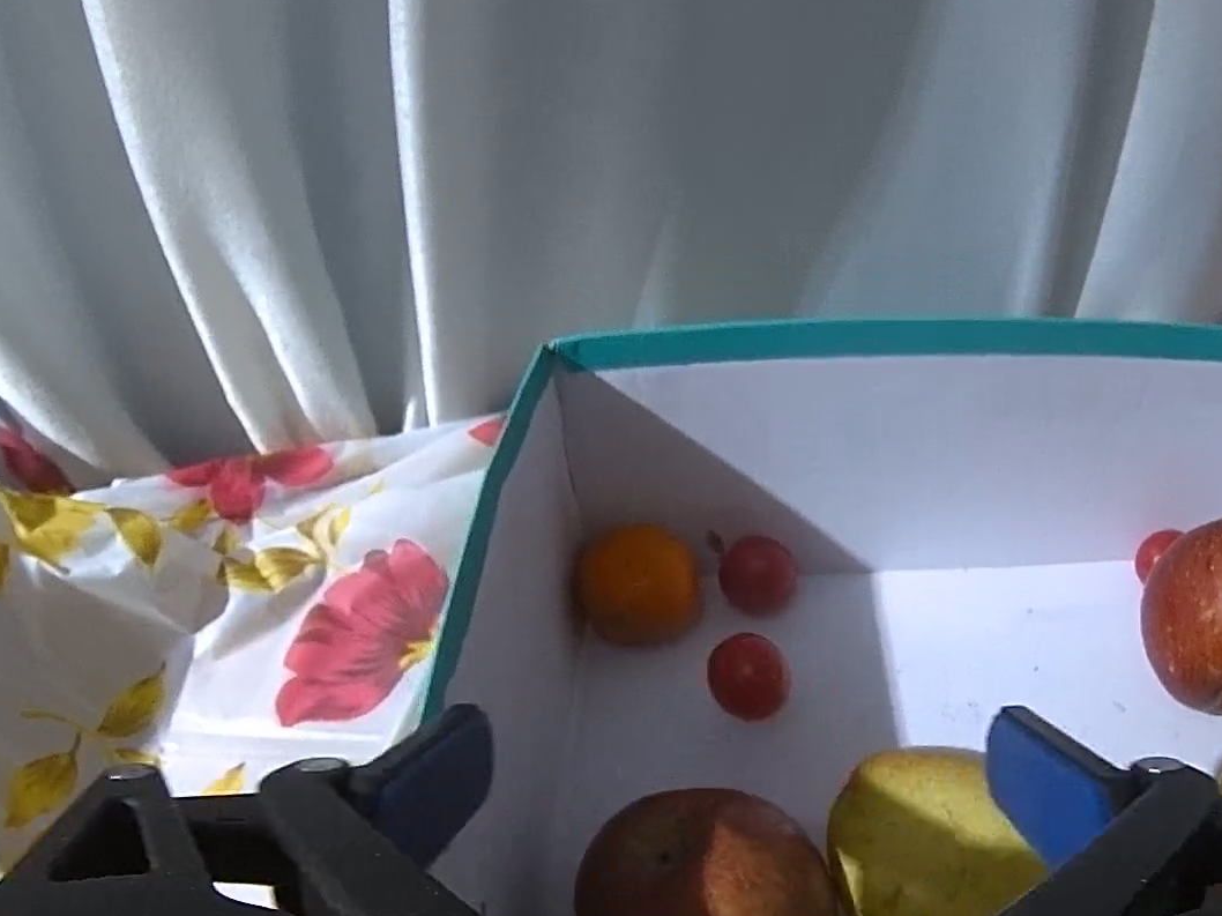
What width must the gripper clear to close on the orange fruit, in centimeters? Number only.
4.2
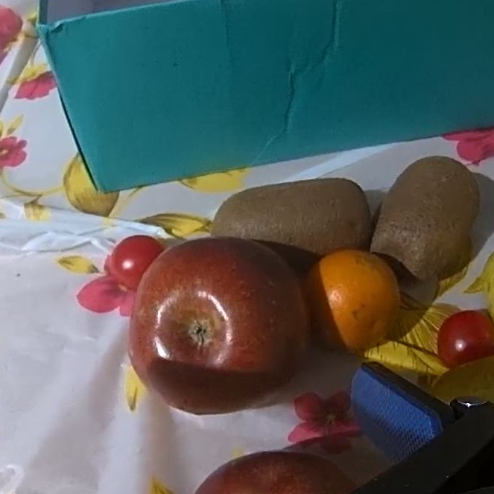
What width must the gripper clear to close on the large red apple located at [217, 326], in centimeters? Number only.
6.4
